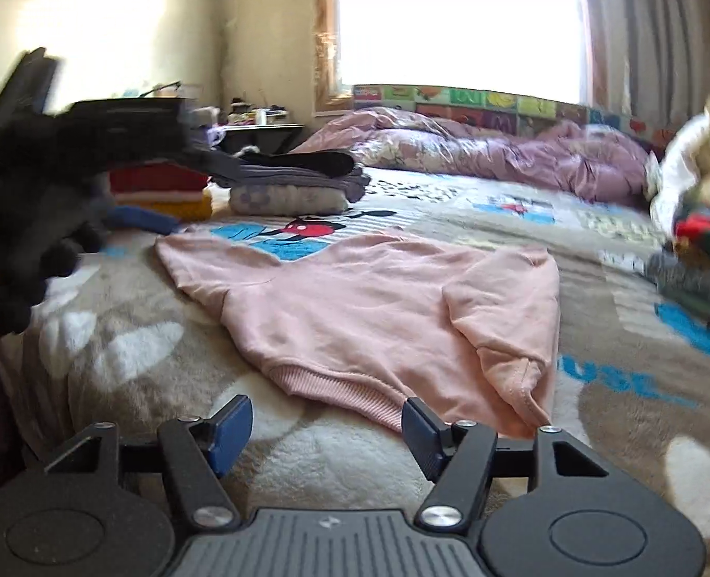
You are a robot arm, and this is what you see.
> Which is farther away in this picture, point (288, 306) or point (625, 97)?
point (625, 97)
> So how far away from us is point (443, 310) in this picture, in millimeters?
roughly 338mm
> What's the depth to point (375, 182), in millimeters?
roughly 1182mm
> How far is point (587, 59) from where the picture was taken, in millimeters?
roughly 1432mm
